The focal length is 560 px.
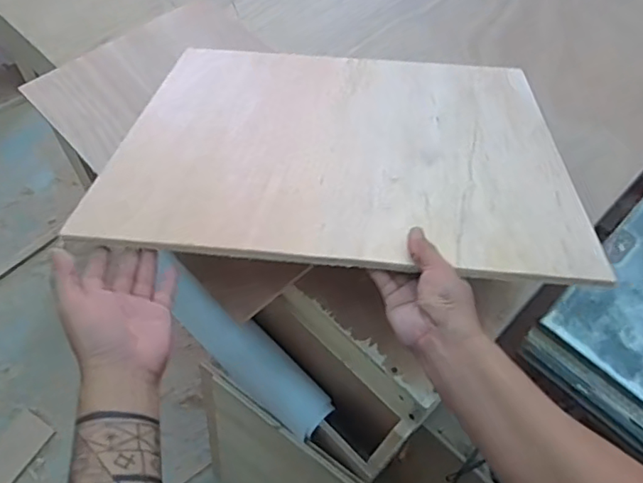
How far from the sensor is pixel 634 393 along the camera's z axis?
2.273 feet

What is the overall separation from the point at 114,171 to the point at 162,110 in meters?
0.156

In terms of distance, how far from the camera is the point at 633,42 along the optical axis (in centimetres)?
109.7

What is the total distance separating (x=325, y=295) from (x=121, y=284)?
265 millimetres

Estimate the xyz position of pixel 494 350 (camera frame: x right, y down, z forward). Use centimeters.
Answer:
(14.8, 9.3, 48.3)

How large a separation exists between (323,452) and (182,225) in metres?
0.443

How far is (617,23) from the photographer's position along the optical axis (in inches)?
43.88

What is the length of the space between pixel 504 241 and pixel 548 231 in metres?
0.059

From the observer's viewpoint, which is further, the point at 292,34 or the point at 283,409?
the point at 292,34

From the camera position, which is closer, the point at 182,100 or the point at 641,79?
the point at 182,100

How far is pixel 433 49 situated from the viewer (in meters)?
1.017

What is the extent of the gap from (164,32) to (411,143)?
532 millimetres

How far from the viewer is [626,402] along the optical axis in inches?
27.37

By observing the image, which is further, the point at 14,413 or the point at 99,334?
the point at 14,413

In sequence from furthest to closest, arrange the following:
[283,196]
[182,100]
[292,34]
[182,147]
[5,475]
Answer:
1. [5,475]
2. [292,34]
3. [182,100]
4. [182,147]
5. [283,196]

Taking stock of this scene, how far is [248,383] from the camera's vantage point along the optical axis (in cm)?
90.3

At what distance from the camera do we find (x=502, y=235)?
61.2 centimetres

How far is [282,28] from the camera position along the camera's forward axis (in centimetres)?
102.4

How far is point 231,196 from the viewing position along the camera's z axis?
2.138ft

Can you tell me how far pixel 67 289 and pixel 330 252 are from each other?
0.826 ft

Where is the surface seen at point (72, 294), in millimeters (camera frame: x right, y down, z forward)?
(-222, 47, 494)

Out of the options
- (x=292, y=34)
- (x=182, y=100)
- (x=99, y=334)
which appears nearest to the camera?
(x=99, y=334)

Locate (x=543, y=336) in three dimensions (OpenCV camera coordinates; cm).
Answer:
(28.8, 12.3, 73.5)
